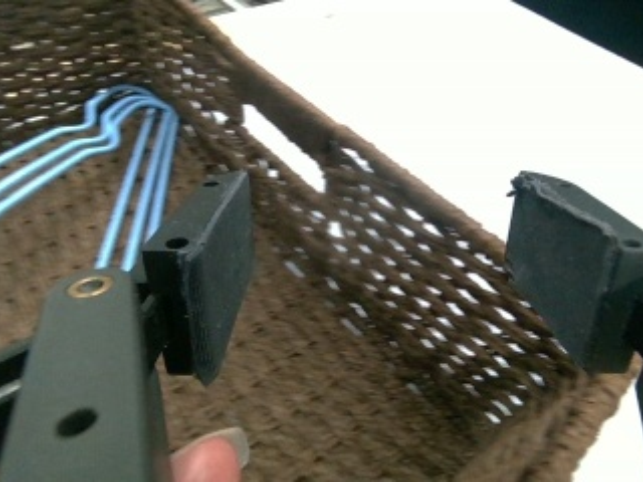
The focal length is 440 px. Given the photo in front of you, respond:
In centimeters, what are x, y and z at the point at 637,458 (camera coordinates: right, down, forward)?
(17.5, 12.0, 22.6)

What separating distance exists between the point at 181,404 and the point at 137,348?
18.1 centimetres

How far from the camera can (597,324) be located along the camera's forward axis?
8.0 cm

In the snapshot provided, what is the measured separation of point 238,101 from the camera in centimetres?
26.4

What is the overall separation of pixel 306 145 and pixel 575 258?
160 mm

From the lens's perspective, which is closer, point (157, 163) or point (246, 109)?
point (246, 109)

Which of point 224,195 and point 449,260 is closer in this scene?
point 224,195

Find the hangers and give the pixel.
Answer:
[117, 111]

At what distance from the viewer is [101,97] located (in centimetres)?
34.8

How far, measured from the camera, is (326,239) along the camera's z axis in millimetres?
245

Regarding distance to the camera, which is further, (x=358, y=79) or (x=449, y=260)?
(x=358, y=79)

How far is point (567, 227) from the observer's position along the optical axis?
0.290 feet

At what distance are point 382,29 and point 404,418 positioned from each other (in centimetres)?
45.0

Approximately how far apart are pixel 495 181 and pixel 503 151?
4.5 centimetres

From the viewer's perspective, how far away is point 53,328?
0.221 feet

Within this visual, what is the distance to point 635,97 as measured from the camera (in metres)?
0.473

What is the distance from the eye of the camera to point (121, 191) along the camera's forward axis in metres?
0.306

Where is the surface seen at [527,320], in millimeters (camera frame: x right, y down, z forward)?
(80, 31, 163)
